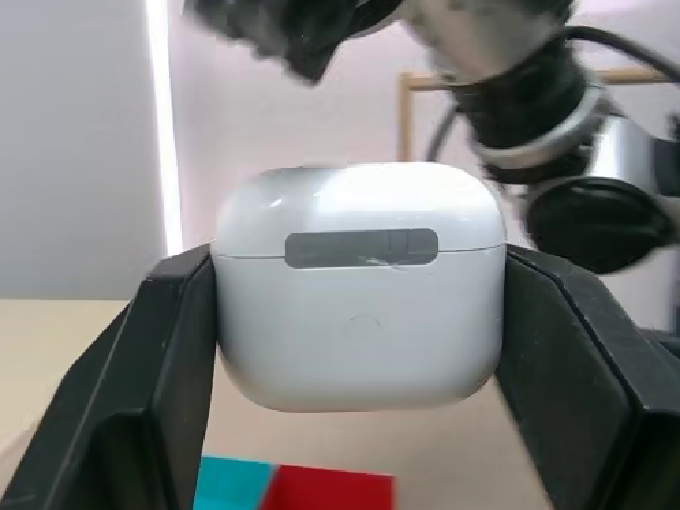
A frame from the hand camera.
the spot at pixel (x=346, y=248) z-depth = 3.4 inches
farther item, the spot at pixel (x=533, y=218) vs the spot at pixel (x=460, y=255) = the spot at pixel (x=533, y=218)
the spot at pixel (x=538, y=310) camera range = 3.3 inches
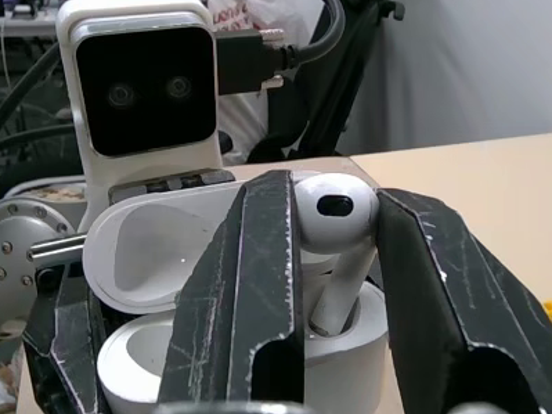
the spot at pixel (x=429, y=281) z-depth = 2.7 inches
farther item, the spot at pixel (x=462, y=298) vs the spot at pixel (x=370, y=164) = the spot at pixel (x=370, y=164)
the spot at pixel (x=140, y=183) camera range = 6.6 inches
